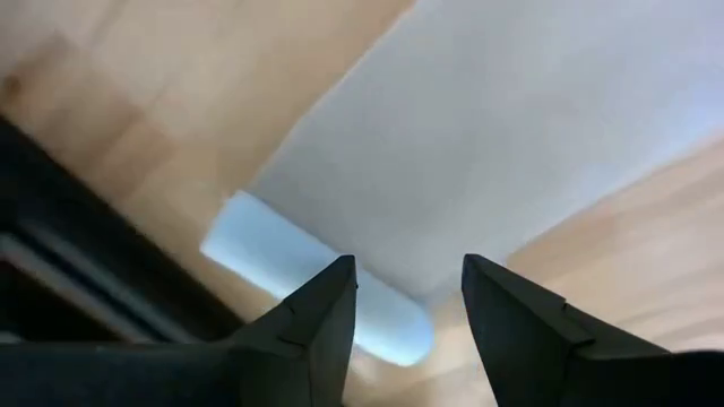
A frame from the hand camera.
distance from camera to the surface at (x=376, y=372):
15 cm
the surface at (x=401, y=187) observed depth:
11 cm
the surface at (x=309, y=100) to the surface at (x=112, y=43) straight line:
5 cm
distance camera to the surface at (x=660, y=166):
10 cm
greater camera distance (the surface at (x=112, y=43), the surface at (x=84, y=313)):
the surface at (x=84, y=313)
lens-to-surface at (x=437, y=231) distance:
12 cm
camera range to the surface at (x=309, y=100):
10 cm
